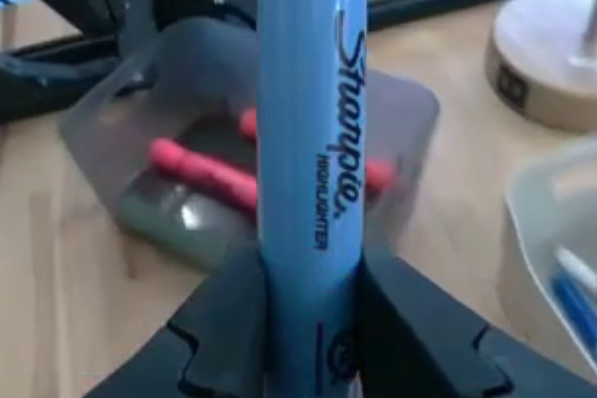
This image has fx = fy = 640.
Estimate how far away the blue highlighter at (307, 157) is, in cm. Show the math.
True size: about 1.5 cm
Edge pixels: (259, 157), (365, 157)
Size in pixels = 365 - 259 = 106 px
Distance from the camera = focal length * true size / size in pixels = 640 * 1.5 / 106 = 9.1 cm
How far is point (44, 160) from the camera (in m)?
0.471
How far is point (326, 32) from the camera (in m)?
0.089
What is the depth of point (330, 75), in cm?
8.9
